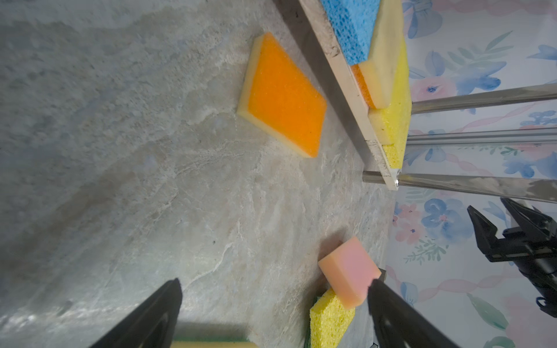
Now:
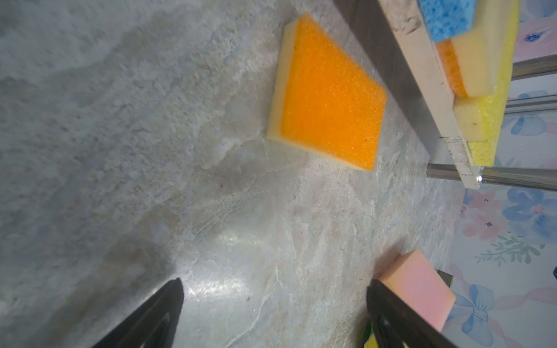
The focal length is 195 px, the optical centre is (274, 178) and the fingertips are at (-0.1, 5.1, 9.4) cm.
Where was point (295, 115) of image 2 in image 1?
[259, 98]
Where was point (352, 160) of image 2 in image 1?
[300, 144]
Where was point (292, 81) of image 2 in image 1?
[258, 74]
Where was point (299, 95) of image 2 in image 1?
[262, 85]
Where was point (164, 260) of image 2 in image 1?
[150, 187]
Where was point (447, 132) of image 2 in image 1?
[367, 136]
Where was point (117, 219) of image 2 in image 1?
[119, 144]
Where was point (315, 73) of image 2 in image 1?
[274, 72]
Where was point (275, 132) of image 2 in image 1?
[243, 107]
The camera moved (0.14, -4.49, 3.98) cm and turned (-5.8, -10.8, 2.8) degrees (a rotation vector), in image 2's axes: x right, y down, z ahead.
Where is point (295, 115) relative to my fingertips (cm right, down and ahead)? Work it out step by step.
Same point in image 1: (259, 98)
Lens distortion: small
Corrected for the turn = (259, 98) rotated by (5.8, 10.8, -2.8) degrees = (291, 74)
Parallax in y = 74 - 115 = -41 px
Pixels from centre = 74 - 178 = -104 px
Depth = (focal length * move down - pixels from centre * move ahead) / parallax = (195 * (-4.49) - (-104) * 3.98) / (-41) = (-875.55 - (-413.92)) / (-41) = -461.63 / (-41) = 11.3 cm
Right of the camera ≈ 1.2 cm
Down from the camera ≈ -3.4 cm
Offset = (right, down, depth) - fingertips = (1.2, -3.4, 11.3) - (-0.1, 5.1, 9.4) = (1.3, -8.5, 1.9) cm
Would closing now pinch that exact spot? no
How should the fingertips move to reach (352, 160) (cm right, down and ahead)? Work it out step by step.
Same point in image 1: (300, 144)
Lens distortion: small
Corrected for the turn = (300, 144) rotated by (5.8, 10.8, -2.8) degrees = (338, 119)
Parallax in y = 119 - 160 = -41 px
Pixels from centre = 119 - 178 = -59 px
Depth = (focal length * move down - pixels from centre * move ahead) / parallax = (195 * (-4.49) - (-59) * 3.98) / (-41) = (-875.55 - (-234.82)) / (-41) = -640.73 / (-41) = 15.6 cm
Right of the camera = (x - centre x) * depth / focal length = (352 - 274) * 15.6 / 195 = 6.2 cm
Down from the camera = (y - centre y) * depth / focal length = (160 - 178) * 15.6 / 195 = -1.4 cm
Offset = (right, down, depth) - fingertips = (6.2, -1.4, 15.6) - (-0.1, 5.1, 9.4) = (6.3, -6.5, 6.2) cm
Would closing now pinch that exact spot? no
